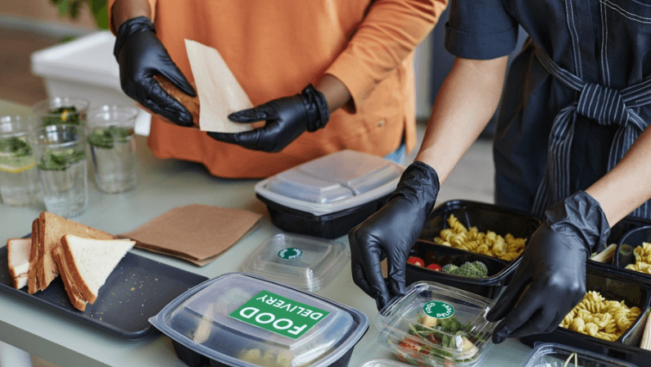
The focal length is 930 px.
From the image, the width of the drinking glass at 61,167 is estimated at 6.8 centimeters.
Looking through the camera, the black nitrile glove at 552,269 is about 95.7 centimeters away.
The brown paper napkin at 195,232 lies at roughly 124.3 centimeters from the camera.
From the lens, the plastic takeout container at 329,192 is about 122.5 centimeters away.
